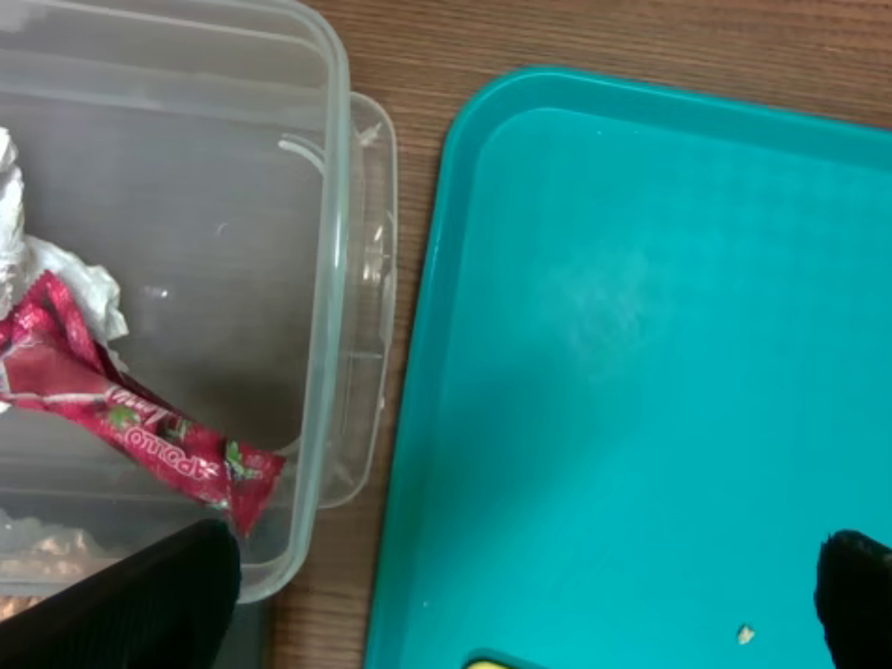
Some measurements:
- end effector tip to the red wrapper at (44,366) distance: 229 millimetres
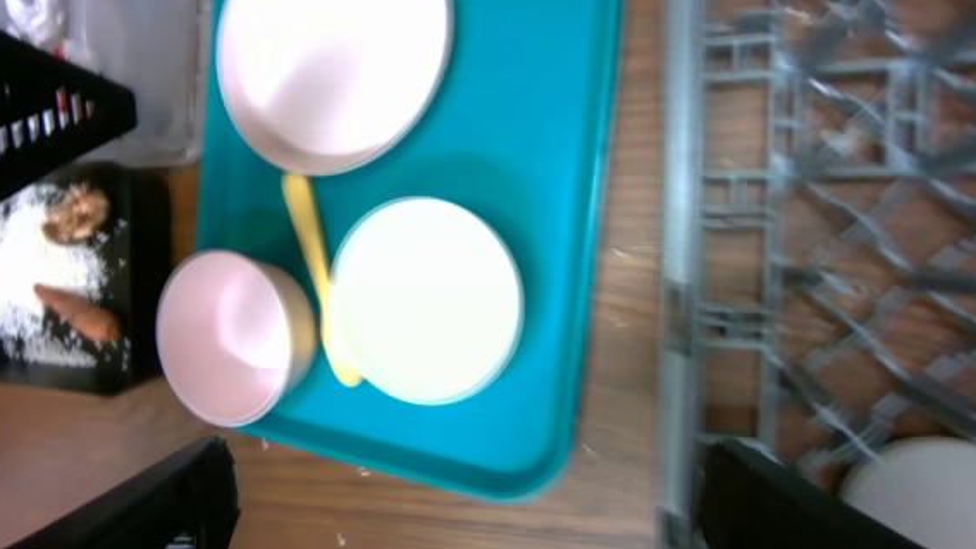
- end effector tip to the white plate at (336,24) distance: 373 millimetres
